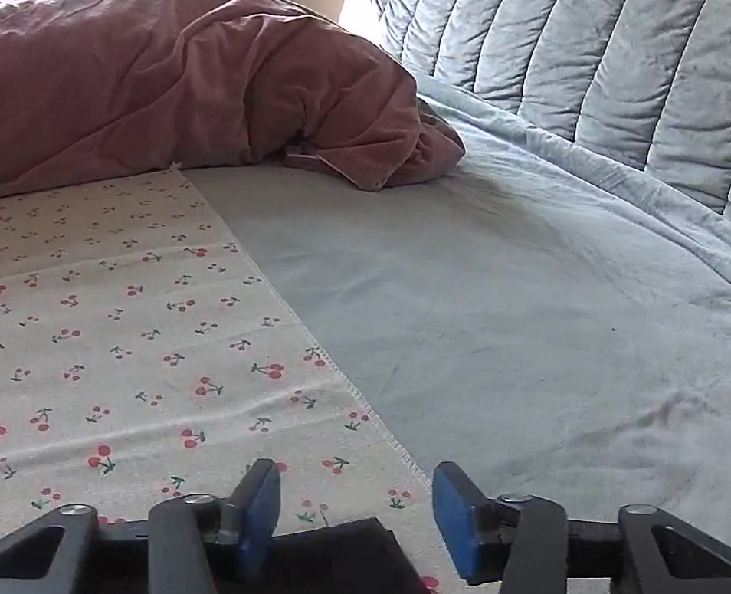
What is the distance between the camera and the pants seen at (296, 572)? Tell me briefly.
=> I'd estimate 18.5cm.
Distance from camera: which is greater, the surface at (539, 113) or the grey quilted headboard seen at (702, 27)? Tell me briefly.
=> Probably the surface at (539, 113).
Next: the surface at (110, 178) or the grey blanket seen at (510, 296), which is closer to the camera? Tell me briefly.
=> The grey blanket seen at (510, 296), by the look of it.
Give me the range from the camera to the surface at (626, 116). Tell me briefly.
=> Maybe 73.4cm.
